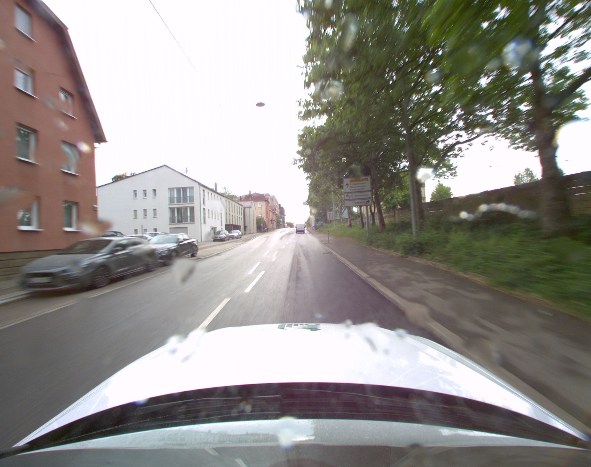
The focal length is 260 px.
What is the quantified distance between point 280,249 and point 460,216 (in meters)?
11.1

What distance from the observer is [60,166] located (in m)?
12.6

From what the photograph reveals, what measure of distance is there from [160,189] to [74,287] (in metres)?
32.7

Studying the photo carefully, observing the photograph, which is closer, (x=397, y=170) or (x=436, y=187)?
(x=397, y=170)

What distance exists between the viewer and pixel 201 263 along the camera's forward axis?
38.3 feet

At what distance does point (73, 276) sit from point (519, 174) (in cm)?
8990

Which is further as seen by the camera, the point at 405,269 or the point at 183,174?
the point at 183,174

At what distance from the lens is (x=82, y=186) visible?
13905mm

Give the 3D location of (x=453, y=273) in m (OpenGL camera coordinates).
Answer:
(4.17, -1.05, -6.85)

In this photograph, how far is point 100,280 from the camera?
7371mm

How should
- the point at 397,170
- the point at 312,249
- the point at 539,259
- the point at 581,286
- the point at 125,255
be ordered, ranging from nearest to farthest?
the point at 581,286 → the point at 539,259 → the point at 125,255 → the point at 312,249 → the point at 397,170

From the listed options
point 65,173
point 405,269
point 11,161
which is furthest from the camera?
point 65,173

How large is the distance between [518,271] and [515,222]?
8.44m

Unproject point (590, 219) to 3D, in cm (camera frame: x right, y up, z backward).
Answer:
(942, 45, -825)

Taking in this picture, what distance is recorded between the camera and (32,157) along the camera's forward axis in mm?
11456

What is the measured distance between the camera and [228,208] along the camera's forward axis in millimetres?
57332

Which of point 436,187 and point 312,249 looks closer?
point 312,249

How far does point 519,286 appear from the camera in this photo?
4.93 m

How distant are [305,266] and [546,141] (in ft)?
26.3

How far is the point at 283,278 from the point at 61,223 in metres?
12.2

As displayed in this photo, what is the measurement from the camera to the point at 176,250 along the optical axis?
12.5m

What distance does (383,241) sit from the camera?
45.9ft

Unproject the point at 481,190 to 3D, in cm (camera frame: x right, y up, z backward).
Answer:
(998, 227, -1381)
